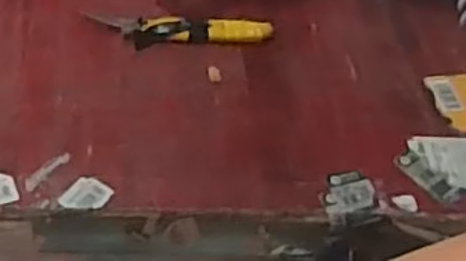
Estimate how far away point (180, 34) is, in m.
0.708
